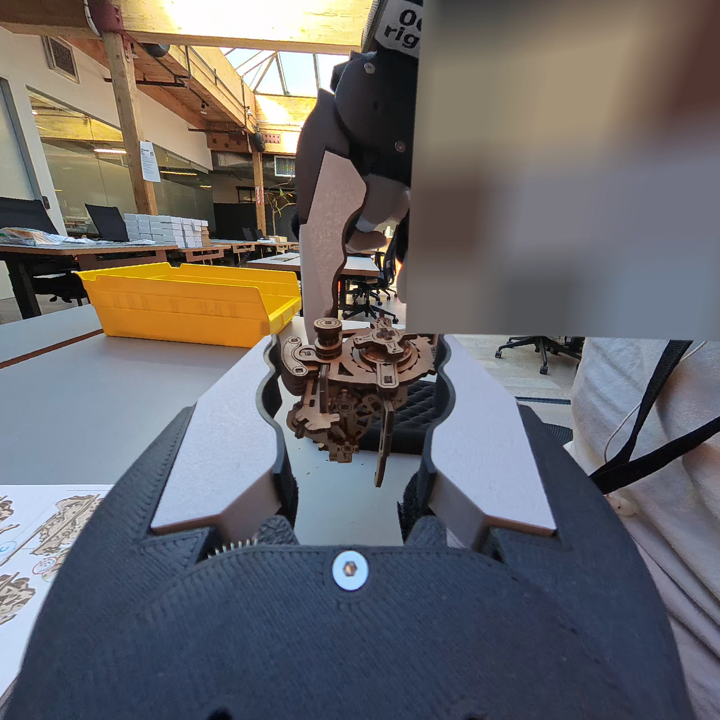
- Does the yellow plastic bin at pixel (187,303) fall at a range of less than 30 cm from the camera? Answer yes or no.
- No.
- Of the grey table at pixel (78,409) and pixel (352,337), which lies nearer to the camera?
- Pixel (352,337).
- am i right that the wooden gear model at pixel (350,386) is further from camera than pixel (53,178)
Answer yes or no.
- No.
- Is it pixel (707,666) or pixel (165,382) that's farther from the camera?
- Pixel (165,382).
- What's the z-distance of pixel (678,530) from the camera?
- Roughly 20.6 cm.
